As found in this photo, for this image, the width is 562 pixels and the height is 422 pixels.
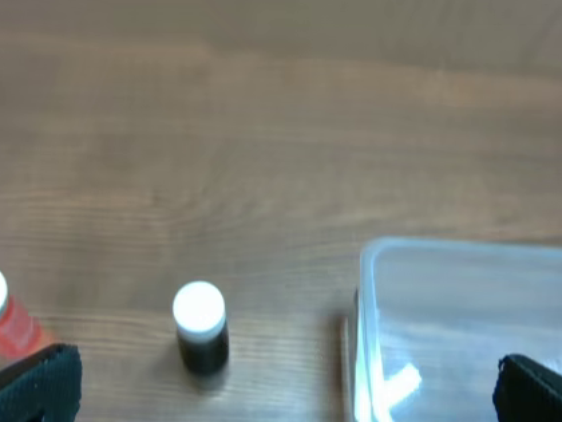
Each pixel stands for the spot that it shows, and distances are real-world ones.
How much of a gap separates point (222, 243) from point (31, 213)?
18.0cm

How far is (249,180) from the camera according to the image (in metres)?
0.452

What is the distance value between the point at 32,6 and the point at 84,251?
0.350 m

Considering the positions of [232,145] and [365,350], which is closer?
[365,350]

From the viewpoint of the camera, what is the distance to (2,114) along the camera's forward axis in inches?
18.63

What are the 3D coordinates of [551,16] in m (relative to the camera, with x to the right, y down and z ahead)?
(0.339, -0.242, 0.535)

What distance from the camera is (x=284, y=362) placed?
0.347 m

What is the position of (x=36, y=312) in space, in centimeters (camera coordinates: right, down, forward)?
(-19.7, 8.2, 35.1)

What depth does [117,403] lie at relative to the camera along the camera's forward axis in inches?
12.51

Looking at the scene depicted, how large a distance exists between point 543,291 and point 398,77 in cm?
34.0

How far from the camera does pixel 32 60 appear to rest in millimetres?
529

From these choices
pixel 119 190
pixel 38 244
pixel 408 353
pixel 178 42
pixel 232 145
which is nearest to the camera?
pixel 408 353

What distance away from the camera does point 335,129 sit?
1.668ft

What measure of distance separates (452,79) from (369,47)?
122 millimetres

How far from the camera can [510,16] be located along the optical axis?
53.8cm

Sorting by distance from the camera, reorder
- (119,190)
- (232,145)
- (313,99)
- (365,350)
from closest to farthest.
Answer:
(365,350), (119,190), (232,145), (313,99)

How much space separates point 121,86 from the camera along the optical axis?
0.517 m

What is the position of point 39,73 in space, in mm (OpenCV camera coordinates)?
(-287, -164, 517)

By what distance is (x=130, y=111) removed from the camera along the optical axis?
49.3 cm

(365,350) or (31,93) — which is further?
(31,93)

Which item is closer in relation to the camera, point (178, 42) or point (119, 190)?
point (119, 190)

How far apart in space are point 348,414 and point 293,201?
0.666ft

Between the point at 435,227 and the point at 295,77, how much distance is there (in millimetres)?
260
